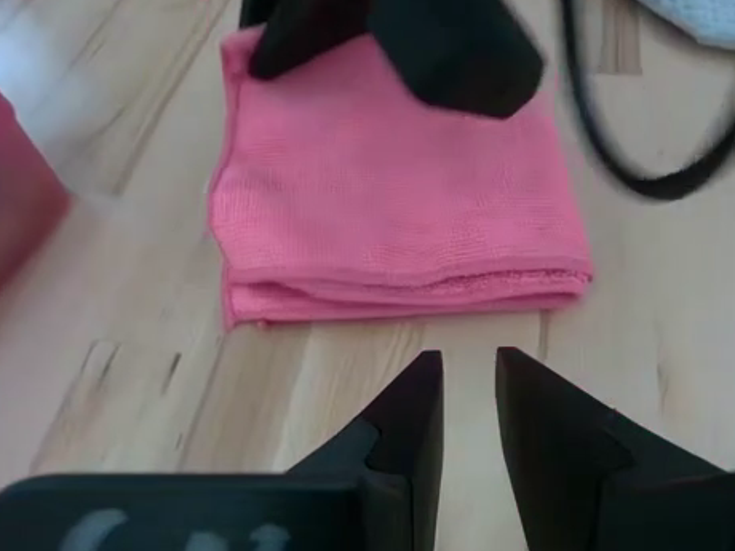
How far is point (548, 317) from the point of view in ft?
0.636

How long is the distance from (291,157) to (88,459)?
144 millimetres

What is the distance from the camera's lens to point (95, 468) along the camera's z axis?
0.192 m

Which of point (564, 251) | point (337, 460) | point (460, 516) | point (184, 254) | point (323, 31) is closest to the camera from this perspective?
point (337, 460)

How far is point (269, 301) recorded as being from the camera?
8.02 inches

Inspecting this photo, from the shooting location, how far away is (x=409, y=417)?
0.072m

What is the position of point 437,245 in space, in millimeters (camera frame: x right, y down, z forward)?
(27, -12, 197)

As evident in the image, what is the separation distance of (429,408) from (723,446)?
145mm

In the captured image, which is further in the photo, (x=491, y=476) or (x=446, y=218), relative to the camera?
(x=446, y=218)

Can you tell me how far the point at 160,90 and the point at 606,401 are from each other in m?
0.271

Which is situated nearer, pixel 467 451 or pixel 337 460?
pixel 337 460

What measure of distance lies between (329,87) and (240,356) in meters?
0.133

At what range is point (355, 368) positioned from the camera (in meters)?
0.196

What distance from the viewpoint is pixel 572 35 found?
272 millimetres

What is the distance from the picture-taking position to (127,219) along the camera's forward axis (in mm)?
249

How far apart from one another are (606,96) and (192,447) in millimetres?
243

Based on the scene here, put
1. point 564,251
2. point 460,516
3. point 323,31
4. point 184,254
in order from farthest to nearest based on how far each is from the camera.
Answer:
point 184,254, point 323,31, point 564,251, point 460,516

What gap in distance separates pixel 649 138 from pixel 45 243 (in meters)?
0.282

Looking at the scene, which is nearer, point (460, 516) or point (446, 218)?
point (460, 516)

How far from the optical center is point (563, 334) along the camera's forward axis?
18.9cm

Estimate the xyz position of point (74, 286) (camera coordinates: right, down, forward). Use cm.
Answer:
(-12.5, 0.5, 23.4)

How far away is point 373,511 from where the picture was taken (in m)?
0.036

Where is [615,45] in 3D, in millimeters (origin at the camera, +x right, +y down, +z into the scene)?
(133, -124, 265)
